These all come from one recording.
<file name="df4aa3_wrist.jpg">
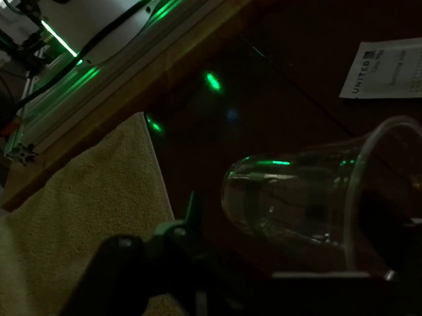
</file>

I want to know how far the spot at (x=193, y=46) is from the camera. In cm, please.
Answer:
~44.1 cm
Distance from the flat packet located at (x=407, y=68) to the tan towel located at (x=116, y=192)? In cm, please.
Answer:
~30.5 cm
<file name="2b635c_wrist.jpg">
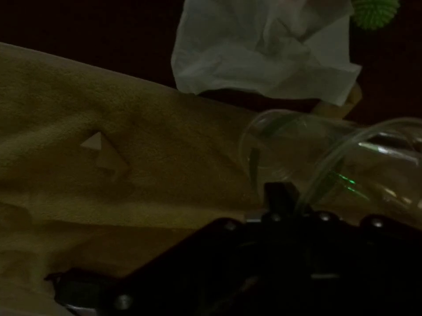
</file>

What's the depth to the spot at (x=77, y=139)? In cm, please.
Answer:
~40.5 cm
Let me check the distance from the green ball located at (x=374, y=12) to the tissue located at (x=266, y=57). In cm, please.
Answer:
~9.6 cm
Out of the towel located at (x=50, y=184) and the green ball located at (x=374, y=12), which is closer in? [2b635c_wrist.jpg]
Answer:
The green ball
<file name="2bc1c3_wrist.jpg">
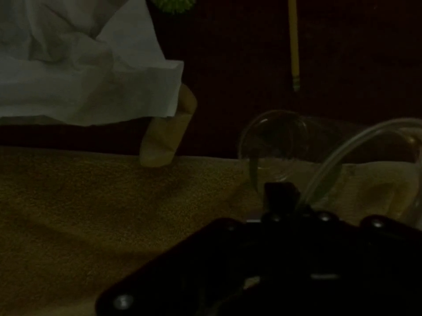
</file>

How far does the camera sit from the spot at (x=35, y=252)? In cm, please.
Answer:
~27.7 cm
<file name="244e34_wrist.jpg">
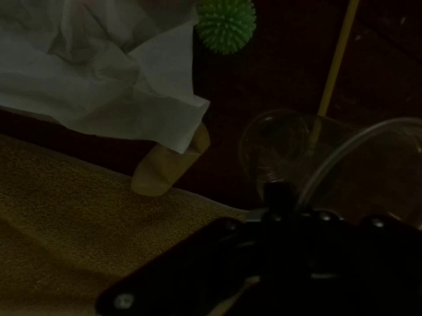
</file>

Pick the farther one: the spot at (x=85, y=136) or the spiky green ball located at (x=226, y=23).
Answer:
The spot at (x=85, y=136)
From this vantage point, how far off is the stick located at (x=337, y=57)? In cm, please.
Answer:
~24.9 cm
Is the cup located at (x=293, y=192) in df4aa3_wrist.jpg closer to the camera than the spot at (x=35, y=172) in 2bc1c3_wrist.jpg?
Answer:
Yes
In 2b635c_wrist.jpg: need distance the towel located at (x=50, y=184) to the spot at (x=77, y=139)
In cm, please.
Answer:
~9.4 cm
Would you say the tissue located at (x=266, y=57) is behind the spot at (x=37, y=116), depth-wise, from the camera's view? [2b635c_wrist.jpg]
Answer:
No
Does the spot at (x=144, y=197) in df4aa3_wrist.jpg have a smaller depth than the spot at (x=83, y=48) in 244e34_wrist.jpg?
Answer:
No
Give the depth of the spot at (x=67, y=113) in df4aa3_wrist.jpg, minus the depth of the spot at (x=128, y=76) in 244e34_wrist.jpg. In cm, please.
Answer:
30.2 cm
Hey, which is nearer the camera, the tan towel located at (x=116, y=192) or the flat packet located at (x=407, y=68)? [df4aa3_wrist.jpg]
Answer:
The flat packet
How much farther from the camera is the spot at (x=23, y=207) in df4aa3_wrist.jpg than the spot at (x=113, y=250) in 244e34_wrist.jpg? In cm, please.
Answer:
19.6 cm
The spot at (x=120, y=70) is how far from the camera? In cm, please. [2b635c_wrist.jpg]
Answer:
~35.4 cm
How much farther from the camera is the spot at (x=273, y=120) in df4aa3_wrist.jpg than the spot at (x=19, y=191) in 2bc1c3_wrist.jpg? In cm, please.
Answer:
4.1 cm
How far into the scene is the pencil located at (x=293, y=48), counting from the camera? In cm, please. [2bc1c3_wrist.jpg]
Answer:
~28.1 cm
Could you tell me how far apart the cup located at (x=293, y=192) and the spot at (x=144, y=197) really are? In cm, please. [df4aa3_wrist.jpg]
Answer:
~20.3 cm
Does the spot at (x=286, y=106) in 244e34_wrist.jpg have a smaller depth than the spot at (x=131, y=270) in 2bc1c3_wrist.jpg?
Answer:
Yes
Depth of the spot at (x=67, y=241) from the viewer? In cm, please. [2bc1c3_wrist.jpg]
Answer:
~28.2 cm
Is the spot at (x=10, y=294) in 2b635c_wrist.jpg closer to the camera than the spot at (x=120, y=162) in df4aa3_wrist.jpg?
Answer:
No
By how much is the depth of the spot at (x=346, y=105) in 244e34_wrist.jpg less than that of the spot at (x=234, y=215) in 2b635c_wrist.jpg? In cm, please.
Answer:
16.2 cm
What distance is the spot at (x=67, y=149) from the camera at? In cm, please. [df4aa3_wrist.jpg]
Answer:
~49.1 cm
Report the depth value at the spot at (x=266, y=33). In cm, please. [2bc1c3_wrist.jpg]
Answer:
~26.9 cm
